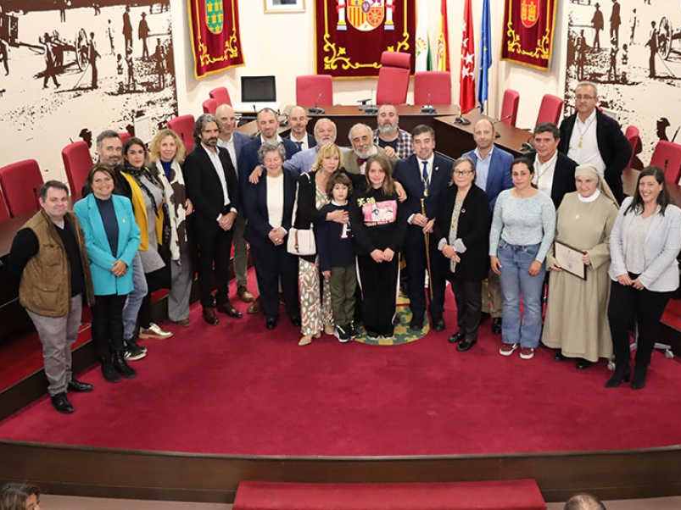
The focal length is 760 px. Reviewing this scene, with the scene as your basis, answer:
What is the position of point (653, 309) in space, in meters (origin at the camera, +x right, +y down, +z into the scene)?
(1.84, 0.32, 4.45)

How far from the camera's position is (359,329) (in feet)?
18.1

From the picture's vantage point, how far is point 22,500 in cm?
277

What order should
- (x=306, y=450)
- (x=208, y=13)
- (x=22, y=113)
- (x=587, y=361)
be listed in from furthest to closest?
(x=208, y=13), (x=22, y=113), (x=587, y=361), (x=306, y=450)

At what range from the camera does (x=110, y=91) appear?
8601 mm

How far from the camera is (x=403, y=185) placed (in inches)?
206

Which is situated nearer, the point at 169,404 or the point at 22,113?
the point at 169,404

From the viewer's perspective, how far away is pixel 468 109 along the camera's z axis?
11655 mm

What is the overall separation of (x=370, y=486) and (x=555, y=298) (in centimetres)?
180

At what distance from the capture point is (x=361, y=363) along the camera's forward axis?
509 cm

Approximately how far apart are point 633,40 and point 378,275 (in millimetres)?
5005

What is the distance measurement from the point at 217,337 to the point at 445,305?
5.89 ft

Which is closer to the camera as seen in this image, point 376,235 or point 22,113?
point 376,235

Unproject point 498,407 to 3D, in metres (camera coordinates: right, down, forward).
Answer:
(0.94, 0.91, 4.51)

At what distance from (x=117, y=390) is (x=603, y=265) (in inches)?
123

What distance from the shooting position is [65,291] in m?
4.28

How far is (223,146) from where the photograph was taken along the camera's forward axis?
5790 mm

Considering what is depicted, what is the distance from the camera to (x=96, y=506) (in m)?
4.09

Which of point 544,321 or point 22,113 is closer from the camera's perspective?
point 544,321

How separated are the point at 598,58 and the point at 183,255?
5961 mm

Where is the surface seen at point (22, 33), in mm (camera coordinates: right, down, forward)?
(-2952, -2059, 7130)

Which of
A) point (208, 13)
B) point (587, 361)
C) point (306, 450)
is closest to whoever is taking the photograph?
point (306, 450)

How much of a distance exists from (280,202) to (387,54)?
20.8 ft
